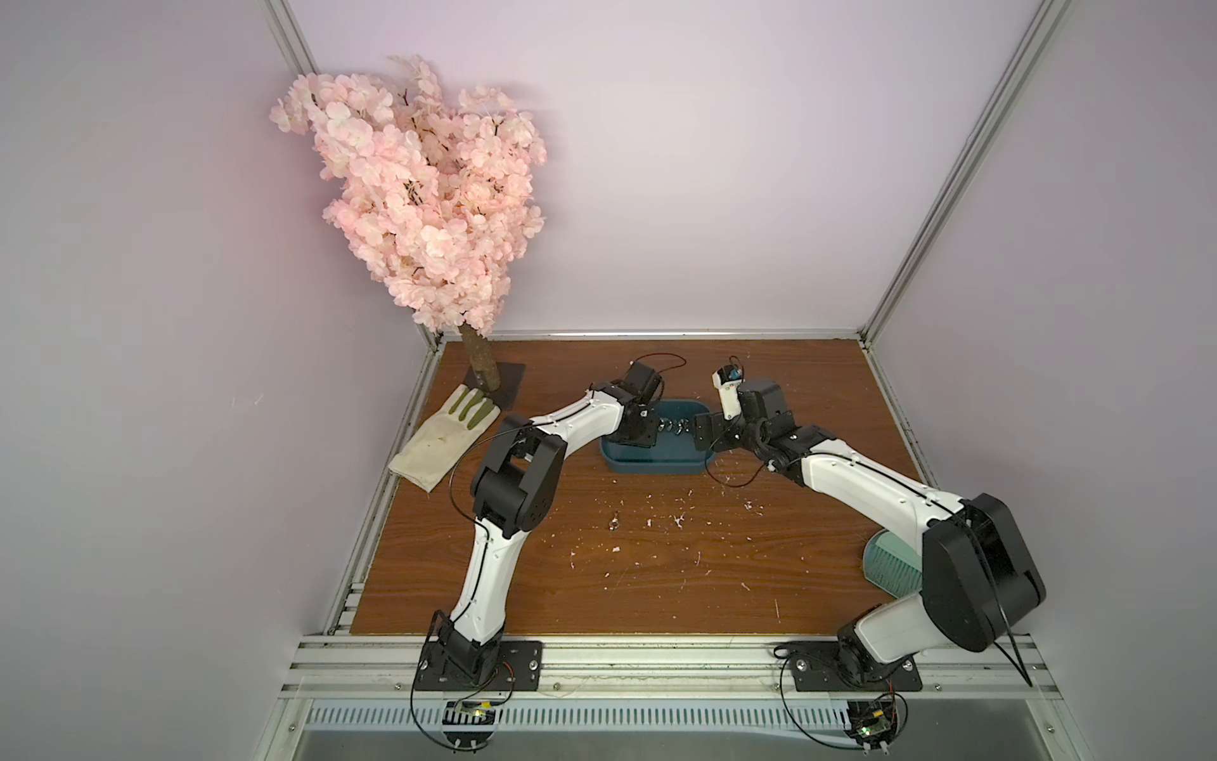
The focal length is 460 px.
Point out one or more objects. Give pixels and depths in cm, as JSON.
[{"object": "teal plastic storage box", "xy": [674, 418], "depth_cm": 104.5}, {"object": "pink artificial blossom tree", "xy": [433, 199], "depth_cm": 68.4}, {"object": "pile of silver wing nuts", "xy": [676, 425], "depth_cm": 104.3}, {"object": "white green work glove", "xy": [453, 430], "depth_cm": 104.7}]
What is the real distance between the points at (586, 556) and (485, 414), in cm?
40.9
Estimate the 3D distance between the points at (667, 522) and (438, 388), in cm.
64.7
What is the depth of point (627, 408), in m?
0.75
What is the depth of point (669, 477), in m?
0.97
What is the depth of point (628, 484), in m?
0.96
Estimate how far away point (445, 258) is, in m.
0.64
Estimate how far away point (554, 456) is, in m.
0.56
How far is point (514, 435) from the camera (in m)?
0.58
